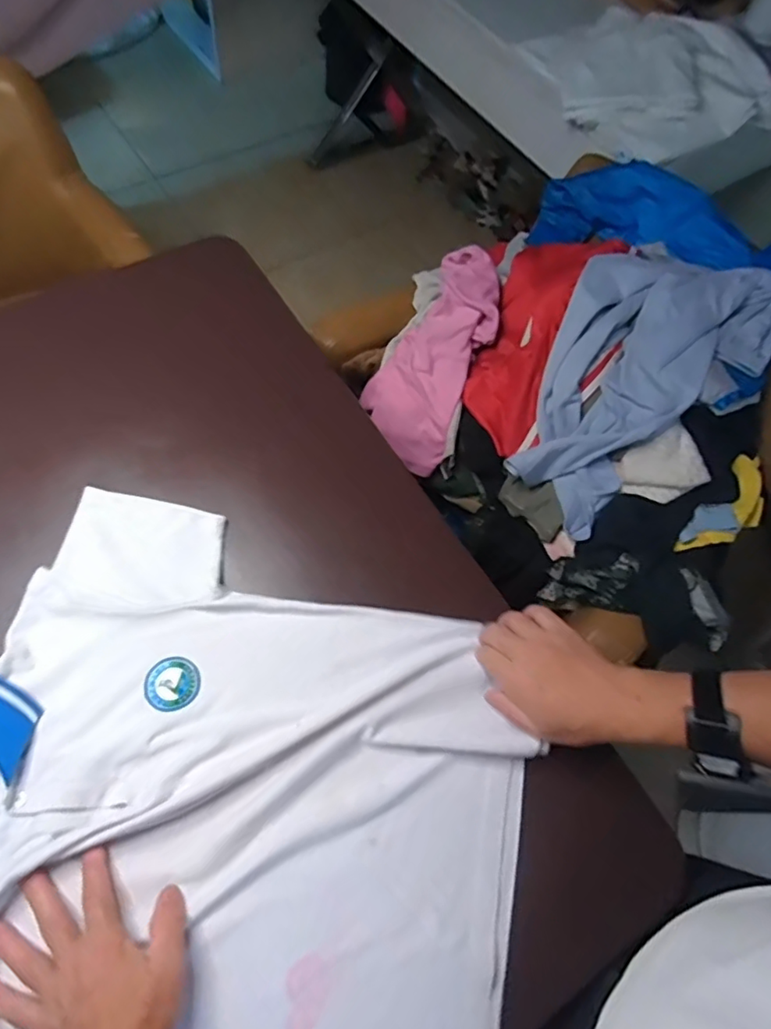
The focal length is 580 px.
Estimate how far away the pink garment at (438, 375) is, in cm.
95.7
